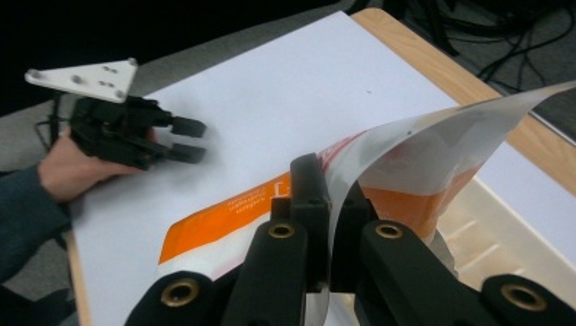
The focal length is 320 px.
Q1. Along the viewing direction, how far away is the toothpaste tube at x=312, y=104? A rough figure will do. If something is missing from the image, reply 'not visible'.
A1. not visible

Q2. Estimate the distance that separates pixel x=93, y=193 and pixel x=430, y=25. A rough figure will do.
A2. approx. 152 cm

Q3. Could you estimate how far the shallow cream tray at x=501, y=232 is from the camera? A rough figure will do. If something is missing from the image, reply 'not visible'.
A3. approx. 33 cm

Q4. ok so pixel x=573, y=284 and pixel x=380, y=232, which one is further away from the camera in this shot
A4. pixel x=573, y=284

